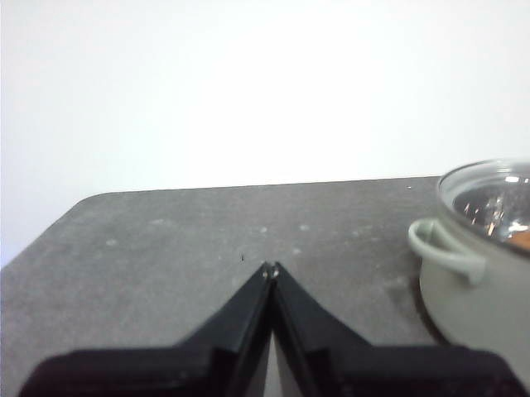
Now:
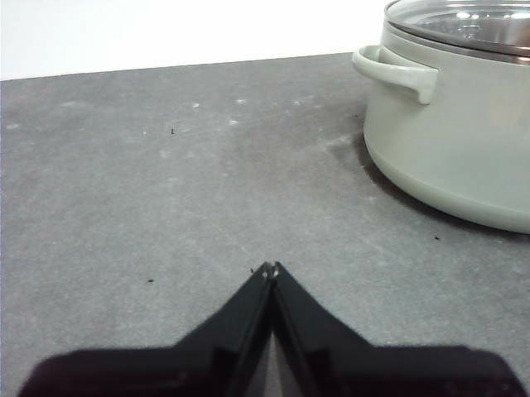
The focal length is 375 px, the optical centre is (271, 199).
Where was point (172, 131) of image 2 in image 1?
[242, 258]
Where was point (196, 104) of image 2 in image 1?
[264, 229]
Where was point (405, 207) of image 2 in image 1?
hidden
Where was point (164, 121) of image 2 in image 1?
[236, 246]
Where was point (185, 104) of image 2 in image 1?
[254, 228]
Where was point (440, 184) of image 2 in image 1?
hidden
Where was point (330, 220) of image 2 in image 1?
hidden
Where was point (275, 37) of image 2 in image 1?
[337, 163]
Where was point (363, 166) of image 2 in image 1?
[419, 314]
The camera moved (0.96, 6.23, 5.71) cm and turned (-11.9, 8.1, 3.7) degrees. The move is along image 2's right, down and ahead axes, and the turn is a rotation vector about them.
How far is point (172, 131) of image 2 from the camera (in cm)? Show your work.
In image 1: (242, 258)
Lens distortion: small
Without the rotation = (242, 258) rotated by (11.9, -8.1, -3.7) degrees = (190, 183)
Disparity in y = 183 - 131 = 52 px
Pixels from centre = 183 - 199 = -16 px
Depth = (focal length × move down - pixels from centre × move ahead) / disparity = (375 × 6.23 - (-16) × 5.71) / 52 = (2336.25 - (-91.36)) / 52 = 2427.61 / 52 = 46.7 cm
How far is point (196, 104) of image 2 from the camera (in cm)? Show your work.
In image 1: (264, 229)
Lens distortion: small
Without the rotation = (264, 229) rotated by (11.9, -8.1, -3.7) degrees = (210, 153)
Disparity in y = 153 - 104 = 49 px
Pixels from centre = 153 - 199 = -46 px
Depth = (focal length × move down - pixels from centre × move ahead) / disparity = (375 × 6.23 - (-46) × 5.71) / 49 = (2336.25 - (-262.66)) / 49 = 2598.91 / 49 = 53.0 cm
